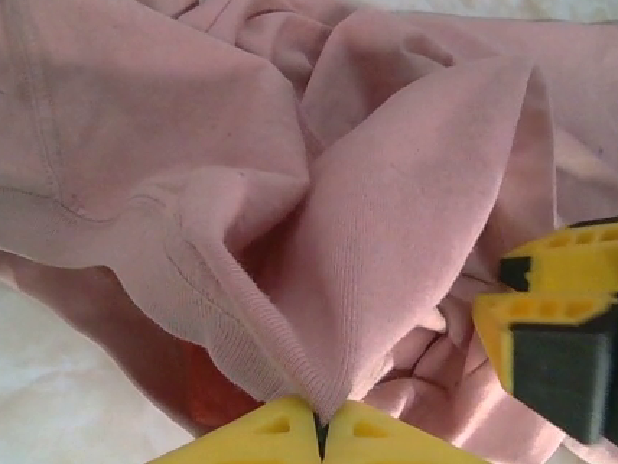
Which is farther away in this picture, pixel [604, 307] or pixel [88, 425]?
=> pixel [88, 425]
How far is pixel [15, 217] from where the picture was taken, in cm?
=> 21.3 cm
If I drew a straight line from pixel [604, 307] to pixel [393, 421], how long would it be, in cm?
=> 14.9 cm
